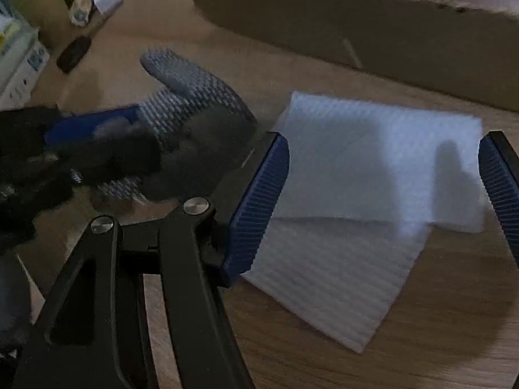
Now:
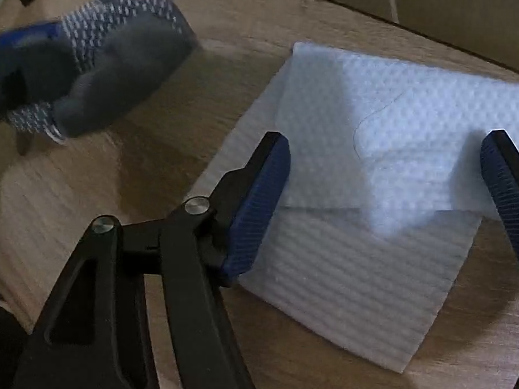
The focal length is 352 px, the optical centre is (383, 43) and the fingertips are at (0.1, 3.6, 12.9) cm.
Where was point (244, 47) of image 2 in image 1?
[249, 99]
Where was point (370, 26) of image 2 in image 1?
[342, 73]
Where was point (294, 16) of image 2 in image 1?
[285, 71]
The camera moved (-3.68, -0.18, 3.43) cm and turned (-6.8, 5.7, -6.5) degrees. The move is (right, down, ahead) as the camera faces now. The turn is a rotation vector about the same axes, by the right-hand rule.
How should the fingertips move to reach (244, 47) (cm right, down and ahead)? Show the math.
Match in image 1: (249, 99)
Lens distortion: too large to triangulate
Depth by eye ≈ 16.0 cm
Right of the camera ≈ -6.7 cm
Down from the camera ≈ 0.2 cm
Offset = (right, down, depth) - fingertips = (-6.7, 0.2, 16.0) - (0.1, 3.6, 12.9) = (-6.8, -3.4, 3.1) cm
Between the fingers? no
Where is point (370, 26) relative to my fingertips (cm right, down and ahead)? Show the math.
Match in image 1: (342, 73)
Lens distortion: small
Without the rotation = (342, 73) rotated by (6.8, -5.7, 6.5) degrees = (305, 24)
Shift in x = 305 - 370 = -65 px
Pixels from centre = 305 - 383 = -78 px
Depth = (focal length × move right - pixels from centre × move ahead) / shift = (352 × (-3.68) - (-78) × 3.43) / (-65) = (-1295.36 - (-267.54)) / (-65) = -1027.82 / (-65) = 15.8 cm
Right of the camera = (x - centre x) × depth / focal length = (370 - 383) × 15.8 / 352 = -0.6 cm
Down from the camera = (y - centre y) × depth / focal length = (26 - 43) × 15.8 / 352 = -0.8 cm
Offset = (right, down, depth) - fingertips = (-0.6, -0.8, 15.8) - (0.1, 3.6, 12.9) = (-0.7, -4.4, 2.9) cm
Between the fingers? no
